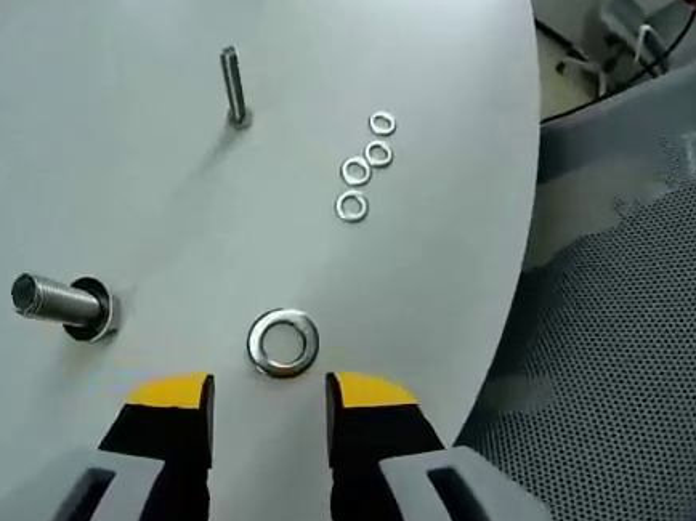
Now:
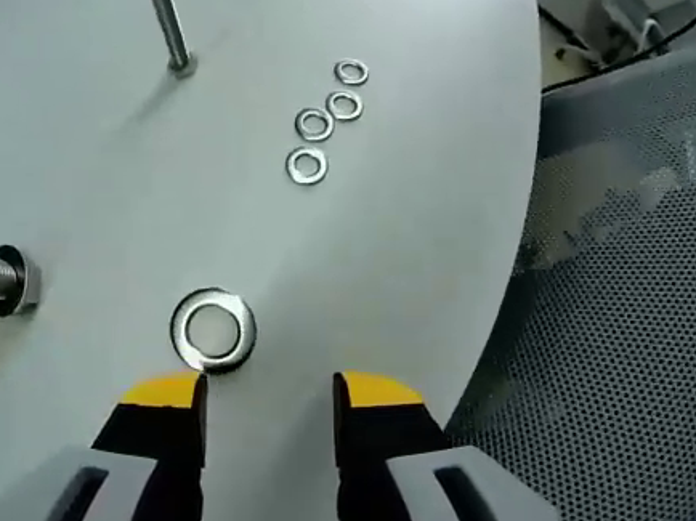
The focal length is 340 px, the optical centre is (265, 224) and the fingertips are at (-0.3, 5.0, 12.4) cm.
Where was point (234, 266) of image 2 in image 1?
[295, 289]
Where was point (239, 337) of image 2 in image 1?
[305, 348]
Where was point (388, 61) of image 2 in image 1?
[413, 110]
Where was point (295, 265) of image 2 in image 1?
[345, 288]
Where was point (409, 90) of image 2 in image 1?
[430, 136]
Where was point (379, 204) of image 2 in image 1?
[409, 236]
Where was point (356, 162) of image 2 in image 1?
[391, 202]
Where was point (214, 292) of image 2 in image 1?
[284, 311]
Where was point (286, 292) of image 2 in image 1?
[339, 310]
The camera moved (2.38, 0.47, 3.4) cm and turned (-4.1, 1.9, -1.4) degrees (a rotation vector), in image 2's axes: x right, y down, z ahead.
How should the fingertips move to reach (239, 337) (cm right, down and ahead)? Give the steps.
Match in image 1: (305, 348)
Lens distortion: small
Corrected for the turn = (305, 348) rotated by (4.1, -1.9, 1.4) degrees = (290, 322)
Parallax in x = 290 - 239 = 51 px
Pixels from centre = 290 - 265 = 25 px
Depth = (focal length * move right - pixels from centre * move ahead) / parallax = (340 * 2.38 - 25 * 3.4) / 51 = (809.2 - 85) / 51 = 724.2 / 51 = 14.2 cm
Right of the camera ~ -1.1 cm
Down from the camera ~ 4.9 cm
From the fingertips = (right, down, depth) - fingertips = (-1.1, 4.9, 14.2) - (-0.3, 5.0, 12.4) = (-0.8, -0.1, 1.8) cm
Would the fingertips close on that exact spot? no
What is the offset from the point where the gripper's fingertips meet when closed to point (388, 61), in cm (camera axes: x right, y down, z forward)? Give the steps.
Match in image 1: (413, 110)
Lens distortion: too large to triangulate
Estimated depth ~ 17.7 cm
Right of the camera ~ 7.4 cm
Down from the camera ~ -9.7 cm
From the fingertips = (right, down, depth) - fingertips = (7.4, -9.7, 17.7) - (-0.3, 5.0, 12.4) = (7.7, -14.7, 5.3) cm
Would the fingertips close on that exact spot? no
